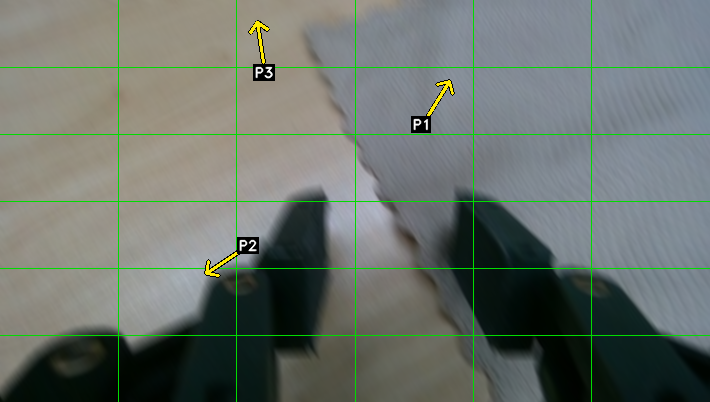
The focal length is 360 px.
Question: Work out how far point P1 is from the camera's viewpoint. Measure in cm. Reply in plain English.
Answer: Close to 14.1 cm.

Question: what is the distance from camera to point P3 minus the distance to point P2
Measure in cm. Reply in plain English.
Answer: Just about 4.6 cm.

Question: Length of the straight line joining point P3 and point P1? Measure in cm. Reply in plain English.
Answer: roughly 8.5 cm

